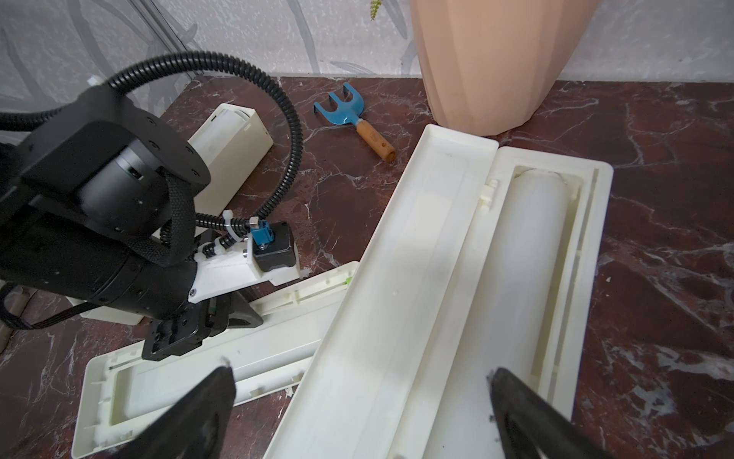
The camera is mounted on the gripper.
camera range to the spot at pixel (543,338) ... 19.0 centimetres
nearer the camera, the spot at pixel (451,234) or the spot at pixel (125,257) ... the spot at pixel (125,257)
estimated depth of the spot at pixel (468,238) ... 22.5 centimetres
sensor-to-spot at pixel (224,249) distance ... 21.2 centimetres
